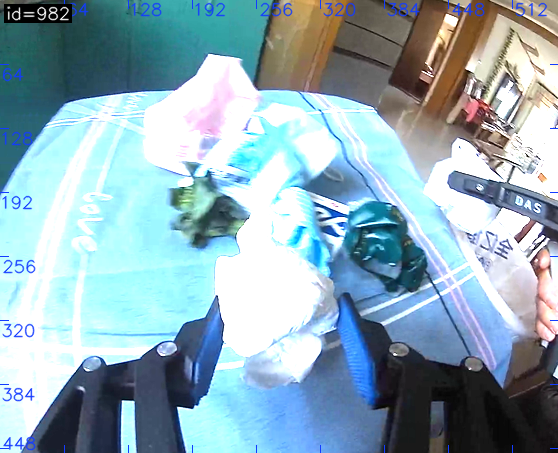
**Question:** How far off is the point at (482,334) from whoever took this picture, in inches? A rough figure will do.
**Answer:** 7 inches

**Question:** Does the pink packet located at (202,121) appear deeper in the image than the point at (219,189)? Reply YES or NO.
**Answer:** YES

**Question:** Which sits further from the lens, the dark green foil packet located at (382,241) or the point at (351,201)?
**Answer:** the point at (351,201)

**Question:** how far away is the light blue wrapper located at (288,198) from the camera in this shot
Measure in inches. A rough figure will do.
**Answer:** 7 inches

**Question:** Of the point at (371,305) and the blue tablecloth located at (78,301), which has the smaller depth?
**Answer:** the blue tablecloth located at (78,301)

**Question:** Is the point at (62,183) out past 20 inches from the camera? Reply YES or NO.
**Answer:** NO

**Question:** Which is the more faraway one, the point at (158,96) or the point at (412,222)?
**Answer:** the point at (158,96)

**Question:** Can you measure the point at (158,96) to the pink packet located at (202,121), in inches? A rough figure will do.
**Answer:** 8 inches

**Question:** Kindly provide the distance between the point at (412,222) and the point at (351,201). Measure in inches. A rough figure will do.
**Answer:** 3 inches

